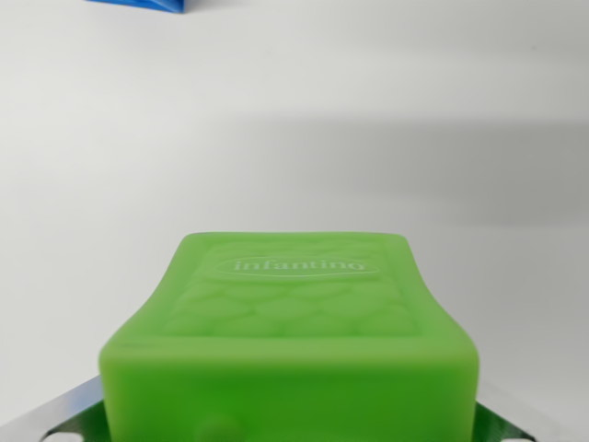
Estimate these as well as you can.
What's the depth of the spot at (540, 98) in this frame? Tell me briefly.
Approximately 262 millimeters.
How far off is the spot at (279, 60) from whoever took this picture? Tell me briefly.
Roughly 257 millimeters from the viewpoint.
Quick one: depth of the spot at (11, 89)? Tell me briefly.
263 millimeters.
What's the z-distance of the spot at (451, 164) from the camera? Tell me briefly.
The spot at (451, 164) sits about 273 millimeters away.
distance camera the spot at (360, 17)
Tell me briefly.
251 millimeters.
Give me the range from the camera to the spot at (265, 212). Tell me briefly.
The spot at (265, 212) sits about 282 millimeters away.
